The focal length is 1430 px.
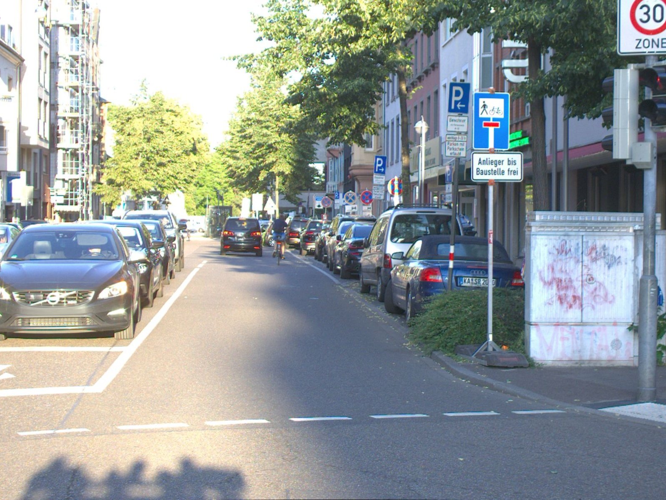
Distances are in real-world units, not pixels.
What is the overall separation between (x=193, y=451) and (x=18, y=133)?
6689 cm

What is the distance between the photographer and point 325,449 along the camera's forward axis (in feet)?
31.0

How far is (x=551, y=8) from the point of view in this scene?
53.7ft

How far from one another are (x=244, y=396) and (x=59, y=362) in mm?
3286

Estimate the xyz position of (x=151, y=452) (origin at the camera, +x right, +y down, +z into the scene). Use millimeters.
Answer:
(-1163, 1290, 9166)

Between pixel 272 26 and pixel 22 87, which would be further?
pixel 22 87

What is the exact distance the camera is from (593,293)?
50.2 feet

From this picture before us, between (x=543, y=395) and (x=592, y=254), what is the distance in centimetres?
267

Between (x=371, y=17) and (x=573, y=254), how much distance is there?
4.43 meters

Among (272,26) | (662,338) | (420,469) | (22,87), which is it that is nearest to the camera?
(420,469)

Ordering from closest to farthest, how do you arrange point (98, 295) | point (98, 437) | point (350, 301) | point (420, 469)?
point (420, 469) → point (98, 437) → point (98, 295) → point (350, 301)

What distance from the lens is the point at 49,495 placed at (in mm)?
7853

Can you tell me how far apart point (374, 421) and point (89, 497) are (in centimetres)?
368

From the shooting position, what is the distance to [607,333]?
15.3 meters

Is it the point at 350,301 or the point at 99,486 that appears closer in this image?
the point at 99,486

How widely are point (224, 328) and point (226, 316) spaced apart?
239cm

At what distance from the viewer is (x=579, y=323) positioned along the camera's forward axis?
15290 millimetres

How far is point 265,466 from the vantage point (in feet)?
28.8

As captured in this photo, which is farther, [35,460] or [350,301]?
[350,301]

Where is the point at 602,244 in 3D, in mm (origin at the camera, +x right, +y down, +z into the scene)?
(2883, -57, 15265)

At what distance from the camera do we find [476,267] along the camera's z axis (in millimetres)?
20294

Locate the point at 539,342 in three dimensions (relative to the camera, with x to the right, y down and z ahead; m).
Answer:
(2.25, 1.00, 15.54)

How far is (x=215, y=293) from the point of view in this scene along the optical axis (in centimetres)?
2659
